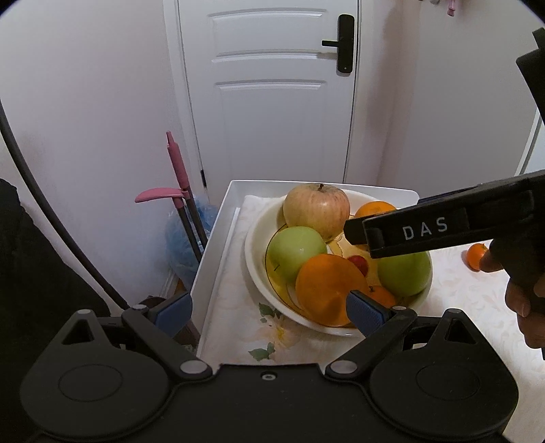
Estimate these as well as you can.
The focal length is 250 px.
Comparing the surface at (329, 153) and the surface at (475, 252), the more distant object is the surface at (329, 153).
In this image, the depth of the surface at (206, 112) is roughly 43 inches.
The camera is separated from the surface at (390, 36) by 29 inches.
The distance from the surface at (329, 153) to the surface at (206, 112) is 25 inches.
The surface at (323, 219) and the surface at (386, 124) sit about 42 inches from each other.
